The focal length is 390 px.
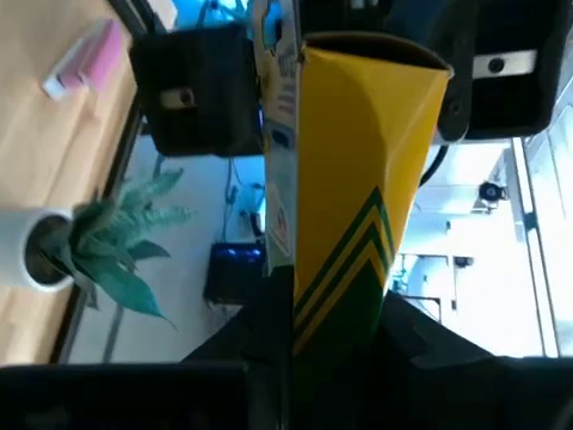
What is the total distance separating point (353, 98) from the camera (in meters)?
0.064

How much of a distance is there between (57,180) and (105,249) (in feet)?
0.621

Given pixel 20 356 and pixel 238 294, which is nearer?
pixel 20 356

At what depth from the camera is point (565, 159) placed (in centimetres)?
400.3

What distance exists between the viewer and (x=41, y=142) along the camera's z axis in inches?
20.63

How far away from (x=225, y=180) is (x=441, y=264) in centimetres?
263.8

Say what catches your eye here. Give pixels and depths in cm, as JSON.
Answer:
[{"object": "small potted plant", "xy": [72, 244], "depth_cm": 41.7}, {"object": "pale-pink bar", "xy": [87, 62], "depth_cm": 53.8}]

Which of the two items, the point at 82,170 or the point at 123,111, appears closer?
the point at 82,170

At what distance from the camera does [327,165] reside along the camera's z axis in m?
0.066

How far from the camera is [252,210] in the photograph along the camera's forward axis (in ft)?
14.984

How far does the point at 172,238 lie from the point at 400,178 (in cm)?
298.1

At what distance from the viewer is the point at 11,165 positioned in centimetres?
48.0

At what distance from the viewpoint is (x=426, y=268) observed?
14.749ft

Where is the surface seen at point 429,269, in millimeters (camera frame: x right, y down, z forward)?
(1653, 631, 4488)

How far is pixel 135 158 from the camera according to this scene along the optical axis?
750mm

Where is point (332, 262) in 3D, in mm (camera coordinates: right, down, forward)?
(8, 9, 71)

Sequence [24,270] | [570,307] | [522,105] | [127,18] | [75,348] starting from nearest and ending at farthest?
[522,105]
[24,270]
[75,348]
[127,18]
[570,307]

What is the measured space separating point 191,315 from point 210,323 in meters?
0.443
